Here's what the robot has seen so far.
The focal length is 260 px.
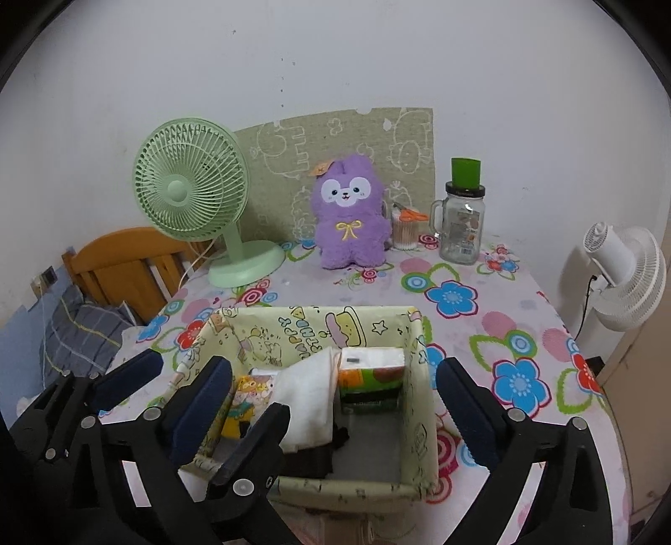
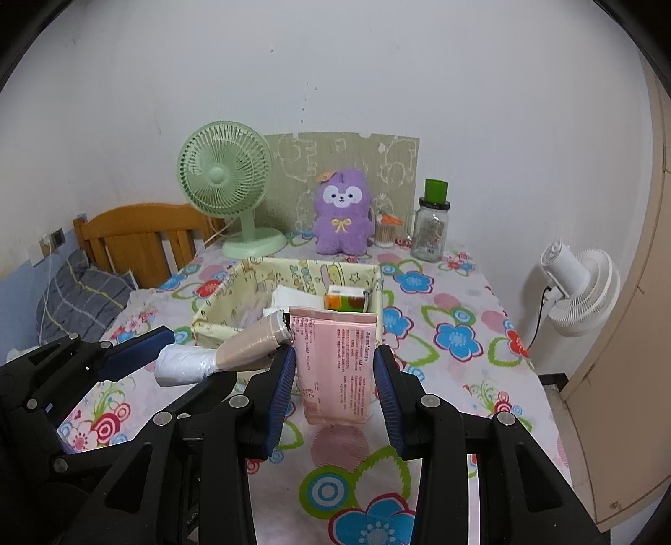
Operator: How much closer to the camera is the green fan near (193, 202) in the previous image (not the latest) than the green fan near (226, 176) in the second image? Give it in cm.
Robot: 10.7
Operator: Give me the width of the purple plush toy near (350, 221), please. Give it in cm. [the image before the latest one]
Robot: 12.7
